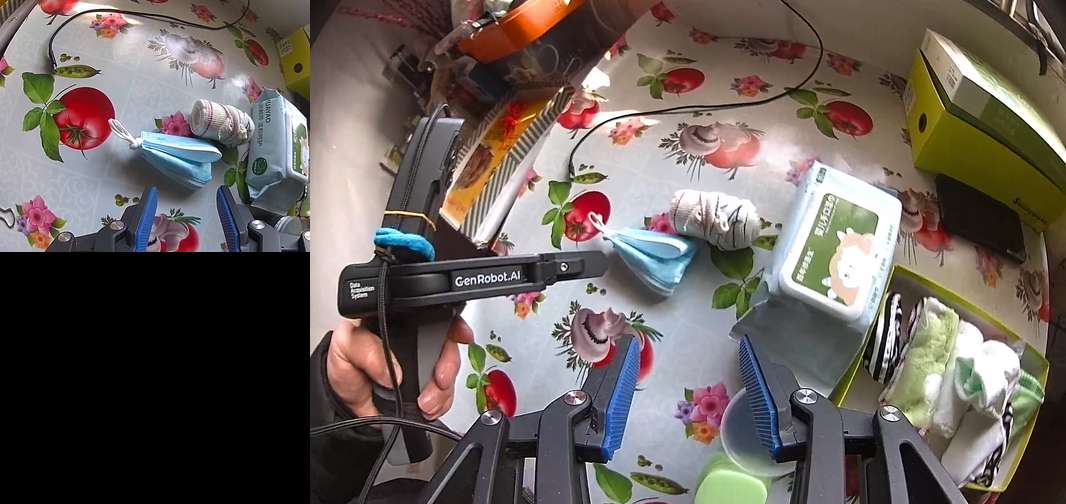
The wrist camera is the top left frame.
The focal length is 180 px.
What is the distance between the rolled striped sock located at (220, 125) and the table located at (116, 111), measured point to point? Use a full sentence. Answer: The actual distance between the rolled striped sock located at (220, 125) and the table located at (116, 111) is close to 11.4 cm.
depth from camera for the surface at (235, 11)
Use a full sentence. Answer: The surface at (235, 11) lies at roughly 34.2 cm from the camera.
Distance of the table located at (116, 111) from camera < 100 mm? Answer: no
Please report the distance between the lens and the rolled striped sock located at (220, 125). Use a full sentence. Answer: The z-distance from the camera to the rolled striped sock located at (220, 125) is 18.6 cm.
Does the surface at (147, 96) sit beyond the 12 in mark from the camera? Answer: no
